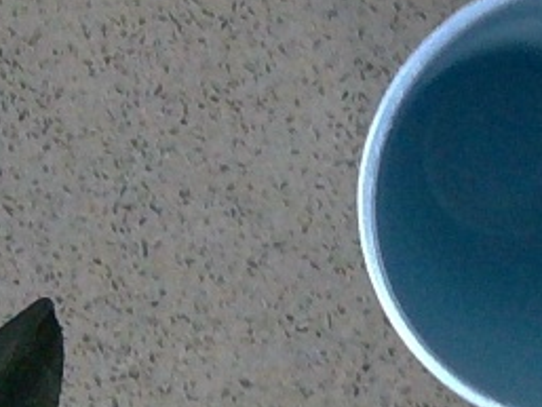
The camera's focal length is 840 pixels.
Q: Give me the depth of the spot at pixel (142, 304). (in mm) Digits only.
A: 255
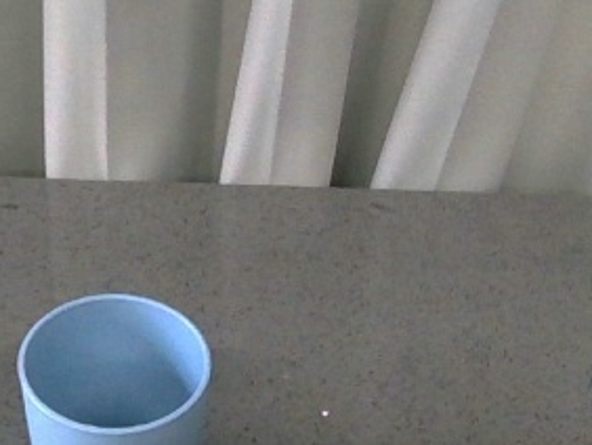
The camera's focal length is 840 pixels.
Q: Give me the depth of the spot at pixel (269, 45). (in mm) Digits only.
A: 573
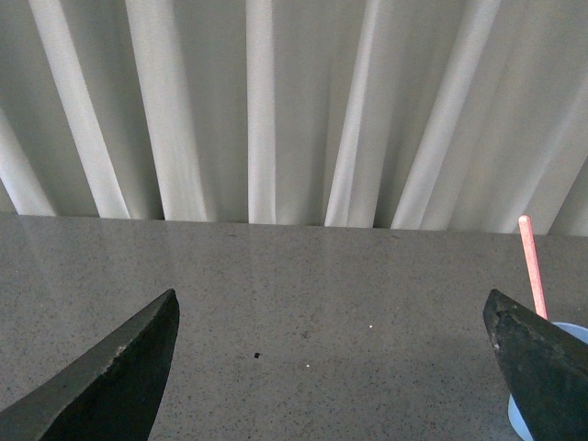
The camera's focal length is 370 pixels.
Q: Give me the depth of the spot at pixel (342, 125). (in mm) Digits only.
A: 557
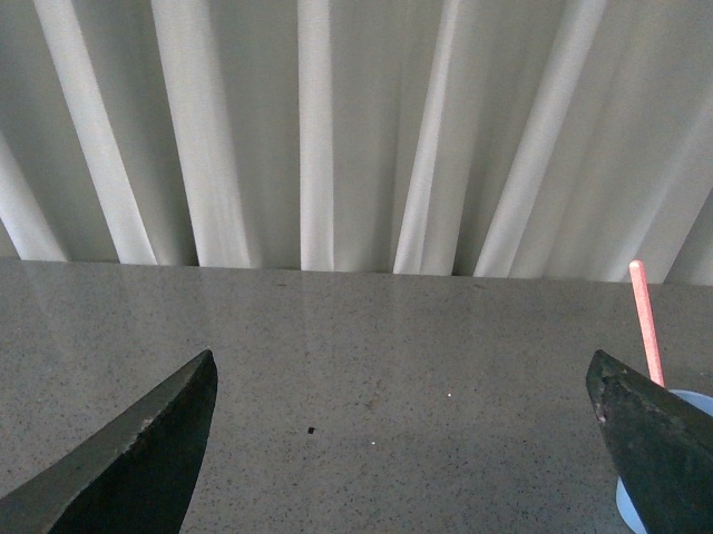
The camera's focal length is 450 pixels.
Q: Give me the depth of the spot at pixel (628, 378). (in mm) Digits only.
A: 87
